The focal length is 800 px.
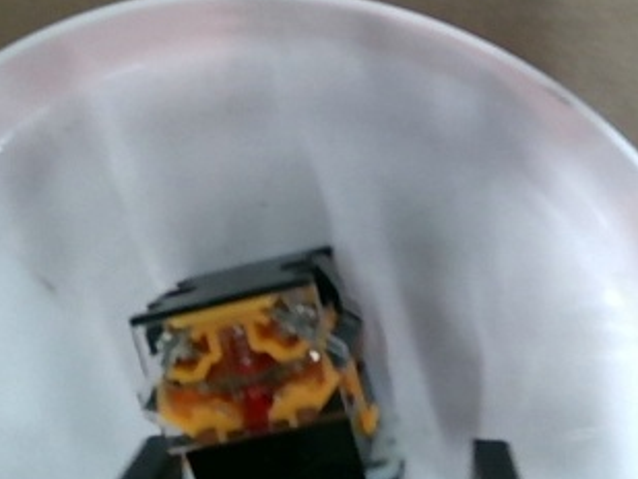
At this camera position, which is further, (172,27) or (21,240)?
(21,240)

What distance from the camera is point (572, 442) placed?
0.15m

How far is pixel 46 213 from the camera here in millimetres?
160

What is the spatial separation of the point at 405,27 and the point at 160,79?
0.152 feet

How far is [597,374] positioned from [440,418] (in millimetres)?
32

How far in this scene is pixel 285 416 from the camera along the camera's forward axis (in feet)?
0.44

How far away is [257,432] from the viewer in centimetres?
13.4

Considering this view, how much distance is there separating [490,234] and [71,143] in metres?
0.08

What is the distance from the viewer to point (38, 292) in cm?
16.5

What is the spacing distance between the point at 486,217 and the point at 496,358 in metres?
0.03

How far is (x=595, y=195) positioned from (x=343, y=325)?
0.05 meters

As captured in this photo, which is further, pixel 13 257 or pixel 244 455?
pixel 13 257

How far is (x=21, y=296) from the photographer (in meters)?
0.17

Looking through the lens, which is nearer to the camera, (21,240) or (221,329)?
(221,329)

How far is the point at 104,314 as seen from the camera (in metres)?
0.17

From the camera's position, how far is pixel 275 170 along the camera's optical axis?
5.96 inches

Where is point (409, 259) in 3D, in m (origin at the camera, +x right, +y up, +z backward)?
(0.018, -0.004, -0.153)

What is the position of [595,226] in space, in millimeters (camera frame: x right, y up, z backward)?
(51, 2, -143)

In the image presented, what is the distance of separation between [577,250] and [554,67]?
0.04 m

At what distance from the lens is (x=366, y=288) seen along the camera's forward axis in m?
0.16

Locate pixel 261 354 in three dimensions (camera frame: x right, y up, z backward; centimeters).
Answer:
(-0.9, -1.8, -13.2)
